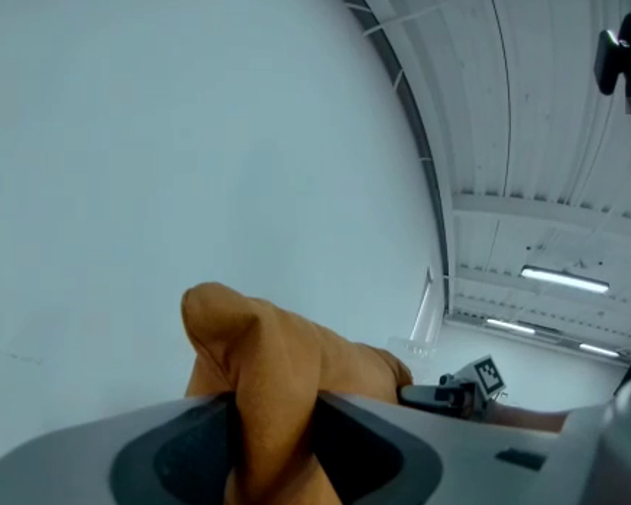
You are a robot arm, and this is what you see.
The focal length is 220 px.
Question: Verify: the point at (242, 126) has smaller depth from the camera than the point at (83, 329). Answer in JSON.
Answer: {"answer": false}

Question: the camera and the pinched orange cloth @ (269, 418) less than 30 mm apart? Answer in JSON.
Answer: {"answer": false}

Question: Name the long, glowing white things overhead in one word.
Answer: Lights

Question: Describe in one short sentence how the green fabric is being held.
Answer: The fabric is orange-brown, not green, and it is pinched between the gripper's fingers.

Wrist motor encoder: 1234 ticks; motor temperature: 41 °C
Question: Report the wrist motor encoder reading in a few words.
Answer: 1234 ticks

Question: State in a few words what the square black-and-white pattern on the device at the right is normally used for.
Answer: Visual tracking by a camera

